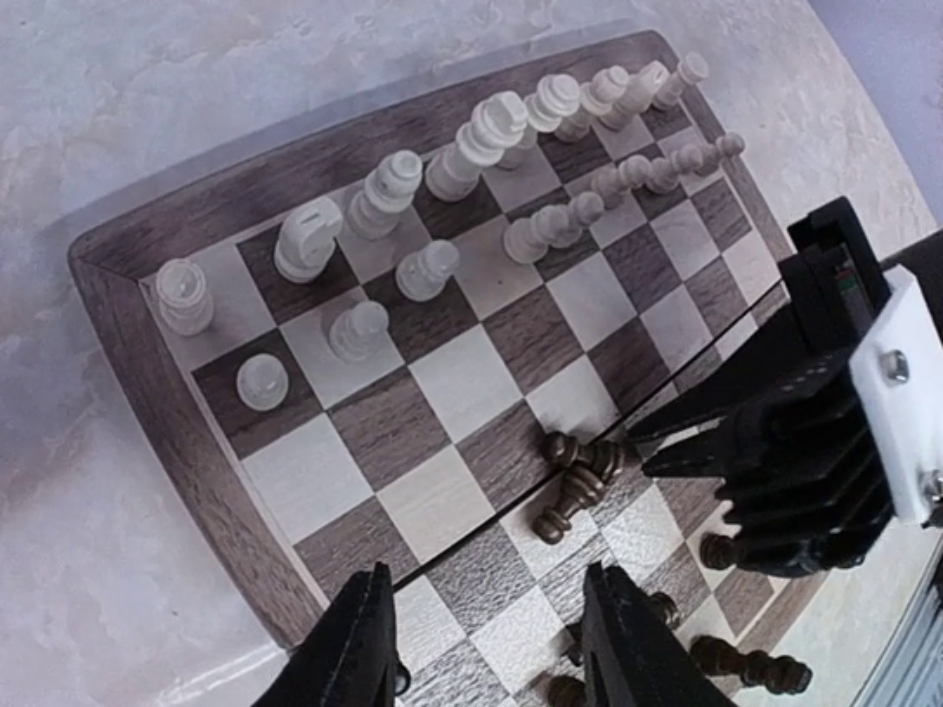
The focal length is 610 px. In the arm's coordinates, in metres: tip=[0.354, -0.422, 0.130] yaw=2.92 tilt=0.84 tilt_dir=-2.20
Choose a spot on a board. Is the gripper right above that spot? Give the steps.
Board: at (392, 456)
Where the gripper would land: (364, 540)
Error right in the picture: about 0.008 m
Error up in the picture: about 0.026 m
Picture right, in the arm's axes = (cos(yaw), sin(yaw)) = (cos(2.92), sin(2.92)) = (-0.976, 0.220)
Picture up, in the arm's axes = (-sin(yaw), cos(yaw)) = (-0.220, -0.976)
Move = error right * picture right + error up * picture up = 0.008 * (-0.976, 0.220) + 0.026 * (-0.220, -0.976) = (-0.014, -0.024) m
Goal = tip + move = (0.354, -0.422) + (-0.014, -0.024) = (0.340, -0.446) m
Distance to move = sqrt((-0.014)^2 + (-0.024)^2) = 0.028 m
Lined up (within 0.02 m)? 0.028 >= 0.02, so no
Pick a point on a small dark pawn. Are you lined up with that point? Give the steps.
Small dark pawn: at (579, 489)
Where the gripper would land: (364, 540)
Error right in the picture: about 0.073 m
Error up in the picture: about 0.014 m
Picture right, in the arm's axes = (cos(yaw), sin(yaw)) = (cos(2.92), sin(2.92)) = (-0.976, 0.220)
Picture up, in the arm's axes = (-sin(yaw), cos(yaw)) = (-0.220, -0.976)
Move = error right * picture right + error up * picture up = 0.073 * (-0.976, 0.220) + 0.014 * (-0.220, -0.976) = (-0.074, 0.002) m
Goal = tip + move = (0.354, -0.422) + (-0.074, 0.002) = (0.280, -0.420) m
Distance to move = sqrt((-0.074)^2 + 0.002^2) = 0.074 m
Lined up (within 0.02 m)? 0.074 >= 0.02, so no
